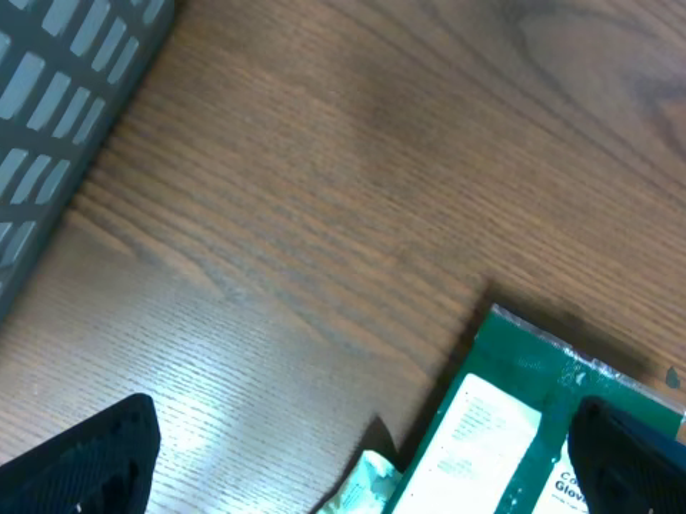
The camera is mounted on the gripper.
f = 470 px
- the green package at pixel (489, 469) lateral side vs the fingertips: Right.
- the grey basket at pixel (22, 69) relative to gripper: 0.122 meters to the left, 0.060 meters up, 0.109 meters forward.
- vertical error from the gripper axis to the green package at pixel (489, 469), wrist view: 0.160 meters down.
